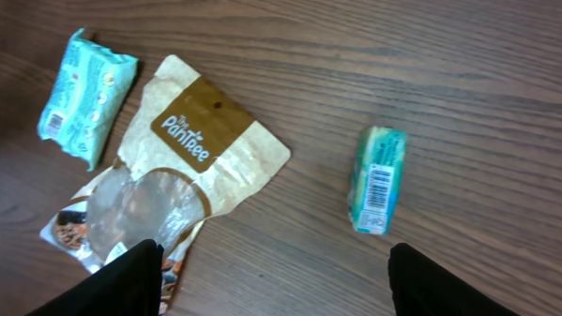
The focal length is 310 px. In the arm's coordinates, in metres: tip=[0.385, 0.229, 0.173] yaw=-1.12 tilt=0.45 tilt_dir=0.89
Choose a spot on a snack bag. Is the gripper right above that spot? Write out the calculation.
Snack bag: pixel (202, 156)
Spot straight below the gripper: (324, 181)
Error right in the image ~ -0.100 m
Error up in the image ~ 0.022 m
Image right, in the arm's axes = (cos(yaw), sin(yaw)) = (cos(-1.12), sin(-1.12)) = (0.436, -0.900)
Image up, in the arm's axes = (-sin(yaw), cos(yaw)) = (0.900, 0.436)
Move = error right * image right + error up * image up = -0.100 * (0.436, -0.900) + 0.022 * (0.900, 0.436) = (-0.024, 0.100) m
Target = tip + move = (0.385, 0.229) + (-0.024, 0.100) = (0.361, 0.329) m
Distance to move = sqrt((-0.024)**2 + 0.100**2) = 0.103 m
Lined up (within 0.02 m)? 0.103 >= 0.02, so no
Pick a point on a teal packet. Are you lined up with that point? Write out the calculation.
Teal packet: pixel (97, 71)
Spot straight below the gripper: (324, 181)
Error right in the image ~ -0.214 m
Error up in the image ~ 0.099 m
Image right, in the arm's axes = (cos(yaw), sin(yaw)) = (cos(-1.12), sin(-1.12)) = (0.436, -0.900)
Image up, in the arm's axes = (-sin(yaw), cos(yaw)) = (0.900, 0.436)
Move = error right * image right + error up * image up = -0.214 * (0.436, -0.900) + 0.099 * (0.900, 0.436) = (-0.004, 0.236) m
Target = tip + move = (0.385, 0.229) + (-0.004, 0.236) = (0.381, 0.465) m
Distance to move = sqrt((-0.004)**2 + 0.236**2) = 0.236 m
Lined up (within 0.02 m)? 0.236 >= 0.02, so no
